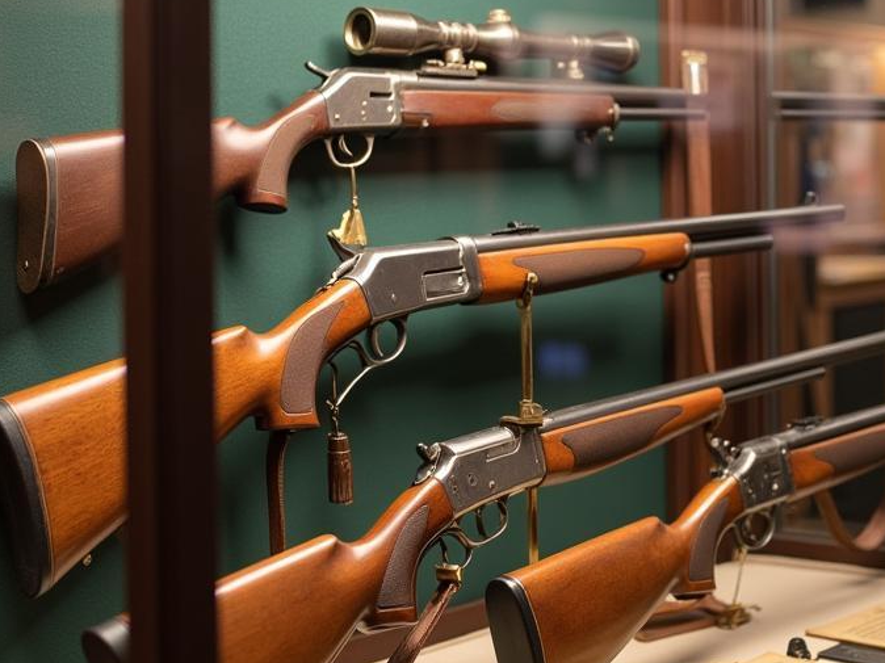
depth at the rifle barrel at 670,226 = 2.7 metres
farther object (the spot at 181,345 | the brass scope at 485,40) = The brass scope at 485,40
distance from the rifle barrel at 670,226 to the brass scope at 485,40 = 0.3 metres
the spot at 409,47 camera distance = 2.5 metres
true distance the spot at 181,345 to the spot at 247,348 = 0.5 metres
